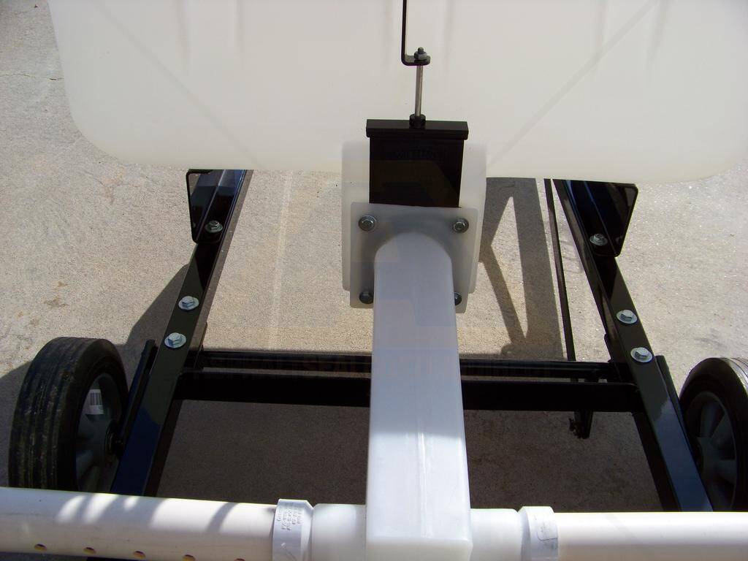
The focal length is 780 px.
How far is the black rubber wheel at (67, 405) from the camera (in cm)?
104.9
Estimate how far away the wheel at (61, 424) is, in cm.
104.9
